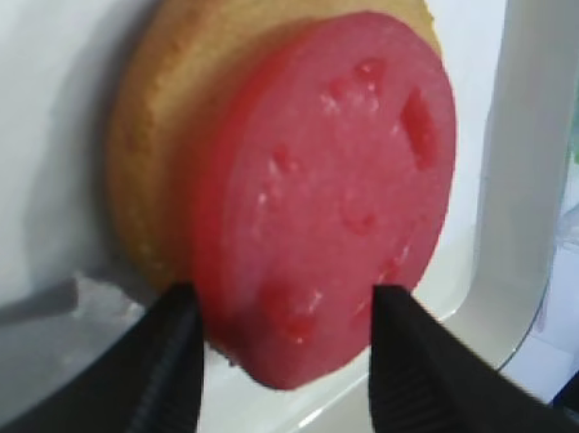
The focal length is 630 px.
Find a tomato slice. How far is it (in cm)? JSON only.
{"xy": [320, 195], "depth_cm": 12.4}
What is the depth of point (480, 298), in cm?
25.5
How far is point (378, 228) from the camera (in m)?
0.141
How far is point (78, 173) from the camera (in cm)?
12.1
